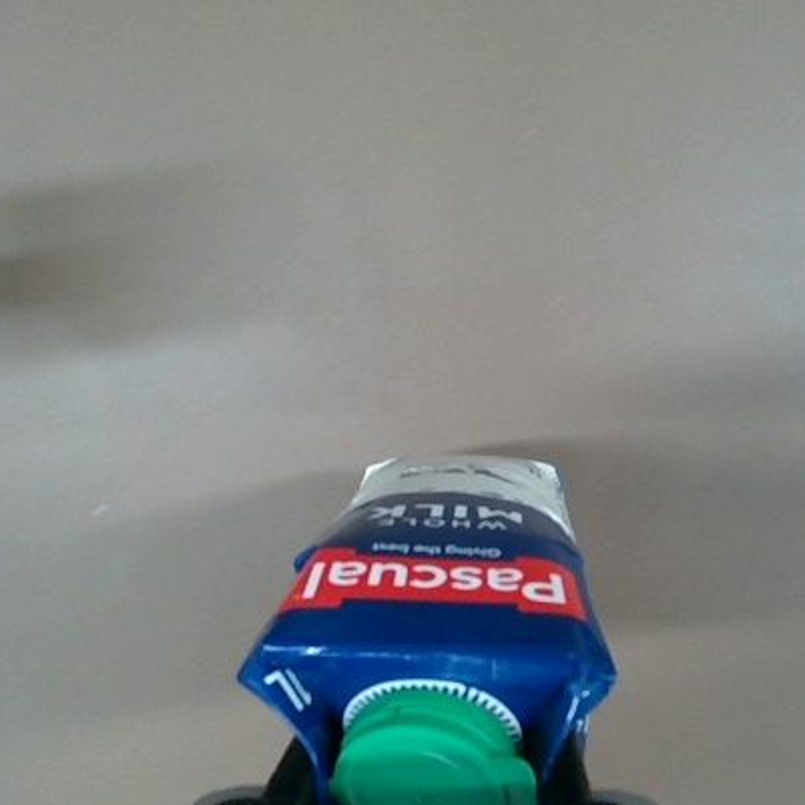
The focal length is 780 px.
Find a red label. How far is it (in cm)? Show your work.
Pixel: (530, 583)
Opposite edges: (299, 578), (577, 588)
Size in the image = sqrt((577 - 299)^2 + (588 - 578)^2) = 278 px
Real size: about 5.4 cm
Depth = focal length * real size / size in the image = 780 * 5.4 / 278 = 15.2 cm
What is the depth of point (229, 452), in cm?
38.5
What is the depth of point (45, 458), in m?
0.381
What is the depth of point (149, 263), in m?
0.369
